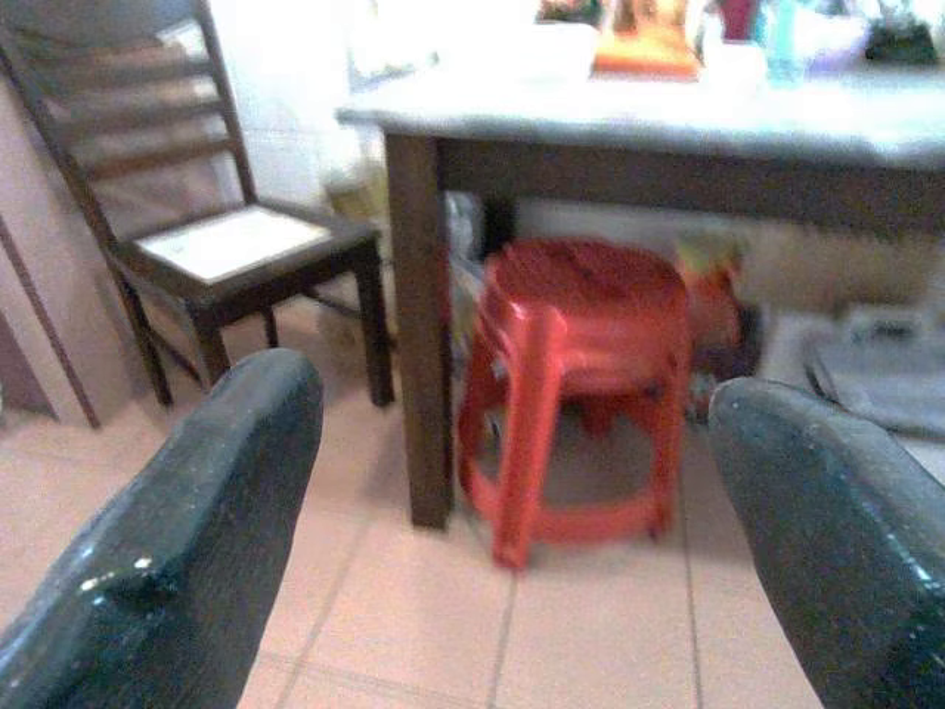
Please tell me the depth of the red plastic stool at (582, 318) as seen from the camera. Answer in mm.
790
Tell me how wide the red plastic stool at (582, 318) is. Answer in mm.
359
